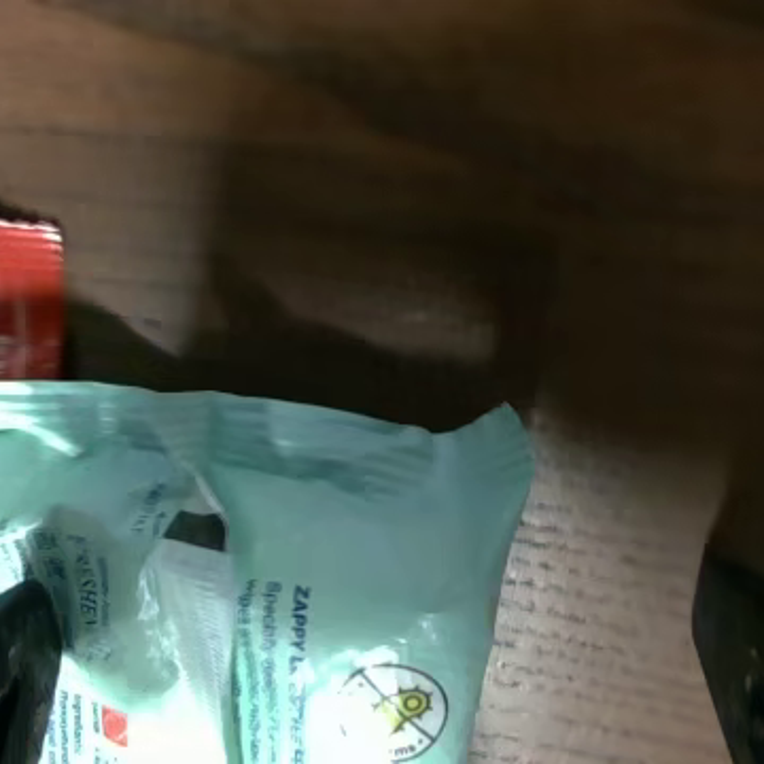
**Question:** The mint-green packet is how far from the camera? In metres, please. Just the number.
**Answer:** 0.084

**Question:** Gripper-to-mint-green packet alignment offset, please. In metres, please. Just the number. Positive means right and down.
**Answer:** +0.001, -0.022

